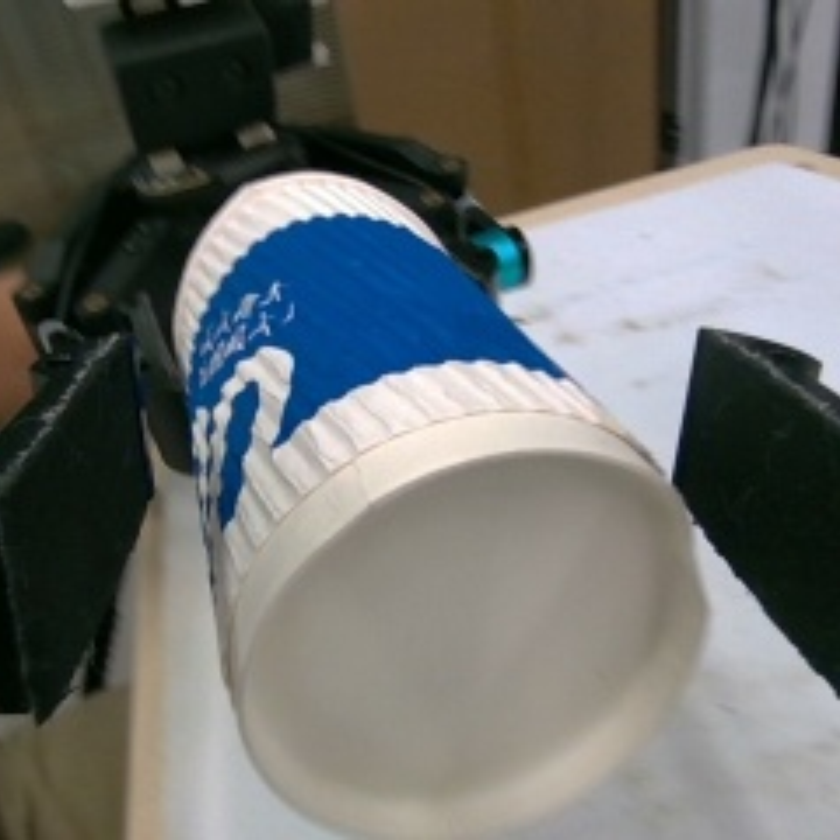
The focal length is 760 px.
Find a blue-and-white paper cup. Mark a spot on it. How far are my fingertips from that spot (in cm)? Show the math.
Where the fingertips would meet: at (414, 463), depth ≈ 11.2 cm
Blue-and-white paper cup: at (449, 537), depth ≈ 7.7 cm
Ahead = object depth − fingertip depth = 7.7 − 11.2 = -3.5 cm
Right of the fingertips ≈ 0.1 cm
Down from the fingertips ≈ 0.6 cm
Total distance = √(ahead² + right² + down²) = √((-3.5)² + 0.1² + 0.6²) = 3.6 cm
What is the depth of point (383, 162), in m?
0.205
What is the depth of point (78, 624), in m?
0.082
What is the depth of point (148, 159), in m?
0.216
